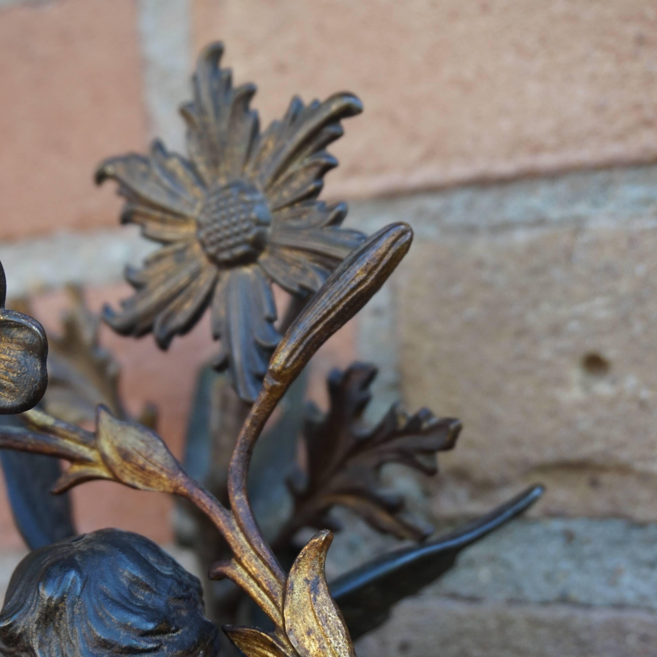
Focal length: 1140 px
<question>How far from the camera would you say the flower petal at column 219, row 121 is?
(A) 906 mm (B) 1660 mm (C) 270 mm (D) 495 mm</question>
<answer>(C)</answer>
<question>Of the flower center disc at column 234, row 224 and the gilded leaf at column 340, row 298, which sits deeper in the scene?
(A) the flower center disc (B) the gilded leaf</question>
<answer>(A)</answer>
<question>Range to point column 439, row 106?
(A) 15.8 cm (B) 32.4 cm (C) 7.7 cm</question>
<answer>(B)</answer>
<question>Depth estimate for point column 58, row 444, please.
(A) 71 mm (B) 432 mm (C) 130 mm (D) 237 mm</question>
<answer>(D)</answer>
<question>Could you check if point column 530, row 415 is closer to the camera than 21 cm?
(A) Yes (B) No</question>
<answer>(B)</answer>
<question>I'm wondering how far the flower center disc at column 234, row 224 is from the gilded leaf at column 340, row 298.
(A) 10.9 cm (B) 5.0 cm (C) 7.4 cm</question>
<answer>(B)</answer>
